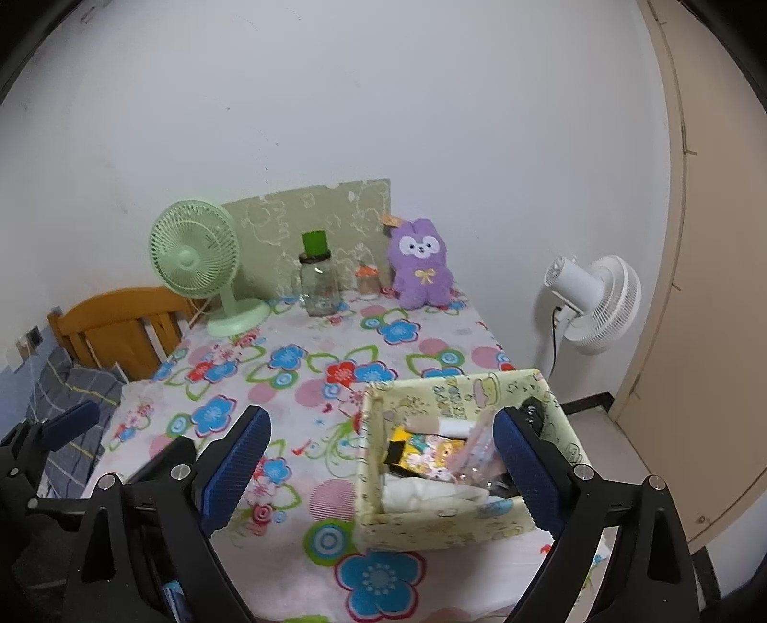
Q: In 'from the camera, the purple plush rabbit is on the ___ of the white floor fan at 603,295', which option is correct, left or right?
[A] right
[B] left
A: B
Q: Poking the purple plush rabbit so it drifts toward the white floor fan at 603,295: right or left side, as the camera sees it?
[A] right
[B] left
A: B
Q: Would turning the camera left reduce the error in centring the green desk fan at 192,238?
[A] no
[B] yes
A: B
